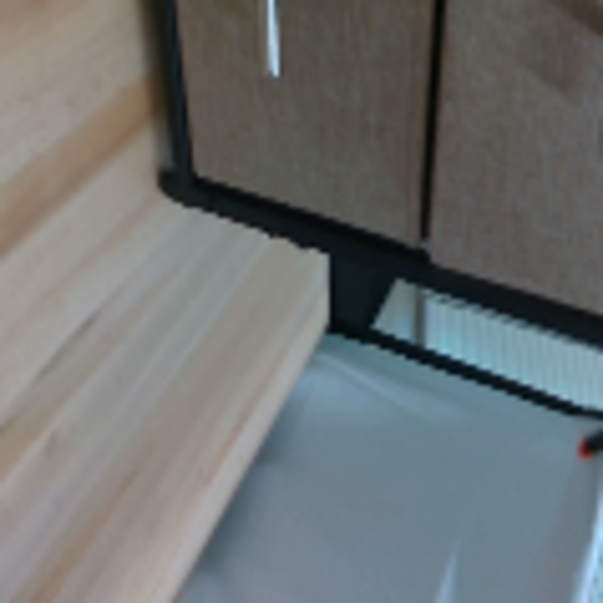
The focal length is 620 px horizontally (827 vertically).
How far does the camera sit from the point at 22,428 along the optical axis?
0.463 meters

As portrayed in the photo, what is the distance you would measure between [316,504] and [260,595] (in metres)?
0.103

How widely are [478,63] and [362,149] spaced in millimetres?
87

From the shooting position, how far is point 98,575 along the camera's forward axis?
557mm

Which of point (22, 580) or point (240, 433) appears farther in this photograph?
point (240, 433)

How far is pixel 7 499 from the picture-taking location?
460mm

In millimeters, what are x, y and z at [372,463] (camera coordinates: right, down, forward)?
(86, 148, 761)

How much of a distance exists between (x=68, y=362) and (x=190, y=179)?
5.66 inches

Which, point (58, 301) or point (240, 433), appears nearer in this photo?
point (58, 301)

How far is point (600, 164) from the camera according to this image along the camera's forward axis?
341 millimetres

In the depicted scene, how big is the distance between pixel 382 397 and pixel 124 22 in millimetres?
485

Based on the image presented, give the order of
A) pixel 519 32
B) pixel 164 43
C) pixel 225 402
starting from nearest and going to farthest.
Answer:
pixel 519 32
pixel 164 43
pixel 225 402

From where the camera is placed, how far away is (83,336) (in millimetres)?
501

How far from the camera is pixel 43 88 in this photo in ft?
1.415

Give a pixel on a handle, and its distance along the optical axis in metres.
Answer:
[271, 22], 0.385 metres

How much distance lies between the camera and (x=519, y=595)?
2.169ft

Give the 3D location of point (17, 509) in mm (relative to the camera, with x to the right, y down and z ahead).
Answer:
(-213, 117, 471)

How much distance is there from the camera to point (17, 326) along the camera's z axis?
444mm
